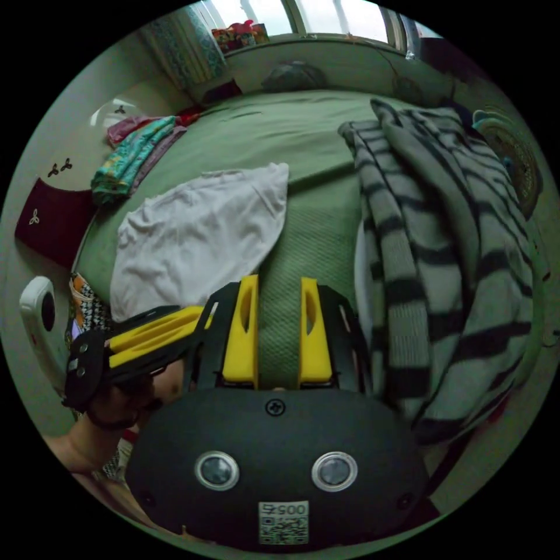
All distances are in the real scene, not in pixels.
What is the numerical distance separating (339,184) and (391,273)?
0.26 metres

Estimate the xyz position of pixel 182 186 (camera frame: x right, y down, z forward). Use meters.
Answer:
(-0.260, -0.252, 0.334)

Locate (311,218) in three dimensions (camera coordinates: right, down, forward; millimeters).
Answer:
(46, -104, 247)

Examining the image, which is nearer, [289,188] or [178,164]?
[289,188]

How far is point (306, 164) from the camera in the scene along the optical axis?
288 millimetres

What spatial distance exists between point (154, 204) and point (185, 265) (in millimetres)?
267

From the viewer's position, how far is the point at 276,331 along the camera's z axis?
0.21 metres

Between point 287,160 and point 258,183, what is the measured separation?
0.351 feet

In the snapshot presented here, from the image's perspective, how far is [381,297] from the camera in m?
0.07

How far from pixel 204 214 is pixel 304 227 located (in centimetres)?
19.9

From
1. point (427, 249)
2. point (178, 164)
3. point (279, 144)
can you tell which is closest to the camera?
point (427, 249)

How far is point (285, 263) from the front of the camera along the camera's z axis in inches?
9.38

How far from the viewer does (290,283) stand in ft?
0.74

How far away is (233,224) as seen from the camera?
0.872ft

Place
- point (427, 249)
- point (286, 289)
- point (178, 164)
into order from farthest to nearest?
point (178, 164)
point (286, 289)
point (427, 249)

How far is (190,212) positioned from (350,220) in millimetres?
316

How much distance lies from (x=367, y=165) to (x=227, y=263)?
0.23 meters

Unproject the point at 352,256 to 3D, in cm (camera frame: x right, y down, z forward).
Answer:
(9.7, -3.8, 21.5)

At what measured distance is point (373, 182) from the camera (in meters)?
0.09

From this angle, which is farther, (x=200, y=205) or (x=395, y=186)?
(x=200, y=205)

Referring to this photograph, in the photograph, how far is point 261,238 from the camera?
0.25 metres

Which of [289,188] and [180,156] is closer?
[289,188]

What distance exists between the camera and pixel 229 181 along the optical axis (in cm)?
30.7
